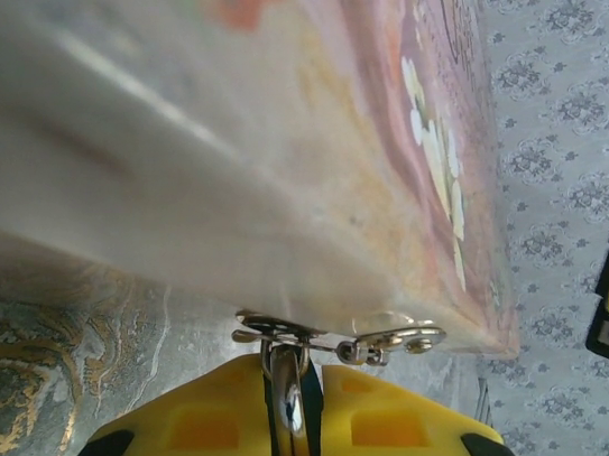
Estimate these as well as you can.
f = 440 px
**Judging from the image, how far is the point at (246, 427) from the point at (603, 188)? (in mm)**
621 mm

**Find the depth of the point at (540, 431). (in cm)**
62.0 cm

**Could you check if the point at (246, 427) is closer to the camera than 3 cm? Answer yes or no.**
no

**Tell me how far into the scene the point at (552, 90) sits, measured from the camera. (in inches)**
22.3 in

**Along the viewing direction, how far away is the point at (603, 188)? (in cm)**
55.5 cm

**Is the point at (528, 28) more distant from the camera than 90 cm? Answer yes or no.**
no

